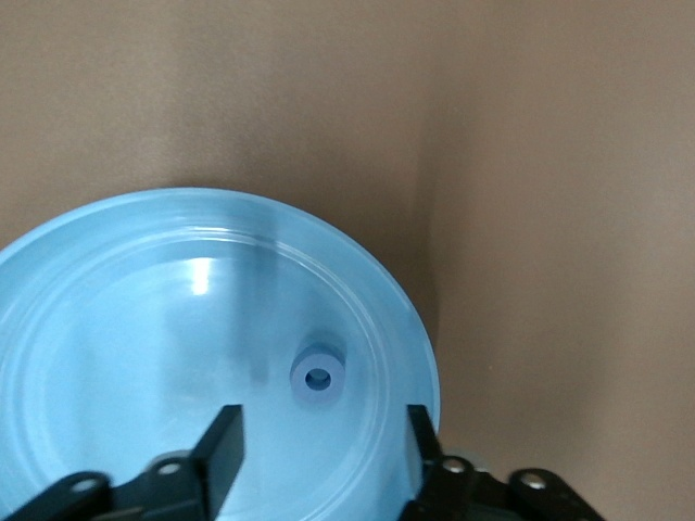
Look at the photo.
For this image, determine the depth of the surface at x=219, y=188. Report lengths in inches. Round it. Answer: Approx. 7in
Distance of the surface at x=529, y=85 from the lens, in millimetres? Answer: Approx. 191mm
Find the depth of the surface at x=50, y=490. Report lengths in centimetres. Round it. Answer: Approx. 10cm
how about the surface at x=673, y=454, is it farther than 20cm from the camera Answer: Yep
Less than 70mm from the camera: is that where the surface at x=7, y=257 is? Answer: Nope
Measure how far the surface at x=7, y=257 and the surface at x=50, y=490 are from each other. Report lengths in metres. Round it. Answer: Approx. 0.08m
